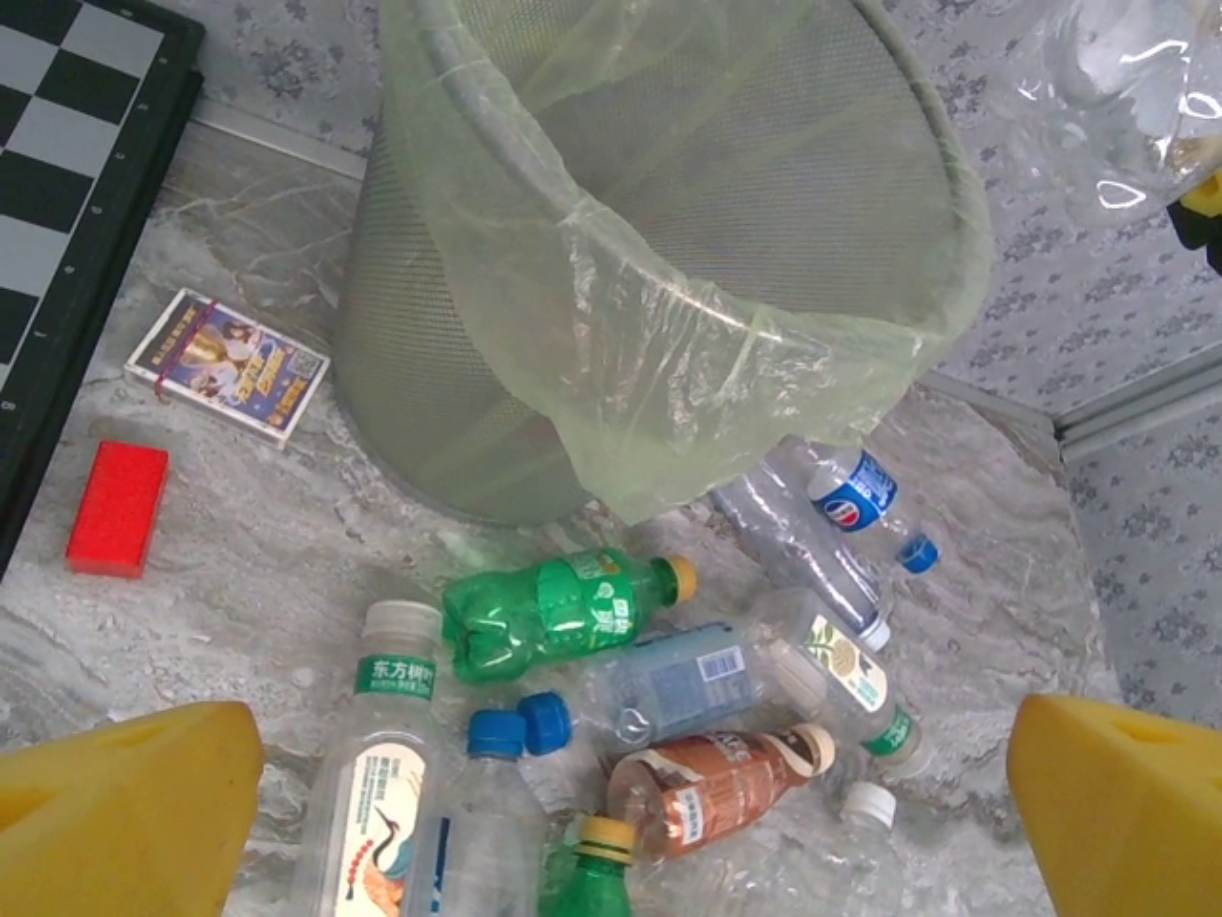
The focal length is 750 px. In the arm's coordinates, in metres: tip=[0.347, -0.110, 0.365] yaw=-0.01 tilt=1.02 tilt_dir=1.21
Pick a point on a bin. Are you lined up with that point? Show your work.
Bin: pixel (764, 325)
Spot straight below the gripper: (283, 821)
Gap right in the image ≈ 0.076 m
Gap up in the image ≈ 0.130 m
Image right, in the arm's axes = (cos(yaw), sin(yaw)) = (cos(-0.01), sin(-0.01)) = (1.000, -0.010)
Image up, in the arm's axes = (-sin(yaw), cos(yaw)) = (0.010, 1.000)
Move = gap right × image right + gap up × image up = 0.076 × (1.000, -0.010) + 0.130 × (0.010, 1.000) = (0.077, 0.129) m
Goal = tip + move = (0.347, -0.110) + (0.077, 0.129) = (0.424, 0.019) m
Distance to move = √(0.077² + 0.129²) = 0.150 m
Lined up (within 0.02 m)? 0.150 ≥ 0.02, so no
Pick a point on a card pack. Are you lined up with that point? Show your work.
Card pack: pixel (228, 363)
Spot straight below the gripper: (283, 821)
Gap right in the image ≈ -0.078 m
Gap up in the image ≈ 0.228 m
Image right, in the arm's axes = (cos(yaw), sin(yaw)) = (cos(-0.01), sin(-0.01)) = (1.000, -0.010)
Image up, in the arm's axes = (-sin(yaw), cos(yaw)) = (0.010, 1.000)
Move = gap right × image right + gap up × image up = -0.078 × (1.000, -0.010) + 0.228 × (0.010, 1.000) = (-0.076, 0.229) m
Goal = tip + move = (0.347, -0.110) + (-0.076, 0.229) = (0.271, 0.119) m
Distance to move = √((-0.076)² + 0.229²) = 0.241 m
Lined up (within 0.02 m)? 0.241 ≥ 0.02, so no
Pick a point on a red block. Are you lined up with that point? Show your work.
Red block: pixel (117, 507)
Spot straight below the gripper: (283, 821)
Gap right in the image ≈ -0.105 m
Gap up in the image ≈ 0.131 m
Image right, in the arm's axes = (cos(yaw), sin(yaw)) = (cos(-0.01), sin(-0.01)) = (1.000, -0.010)
Image up, in the arm's axes = (-sin(yaw), cos(yaw)) = (0.010, 1.000)
Move = gap right × image right + gap up × image up = -0.105 × (1.000, -0.010) + 0.131 × (0.010, 1.000) = (-0.104, 0.132) m
Goal = tip + move = (0.347, -0.110) + (-0.104, 0.132) = (0.243, 0.022) m
Distance to move = √((-0.104)² + 0.132²) = 0.168 m
Lined up (within 0.02 m)? 0.168 ≥ 0.02, so no
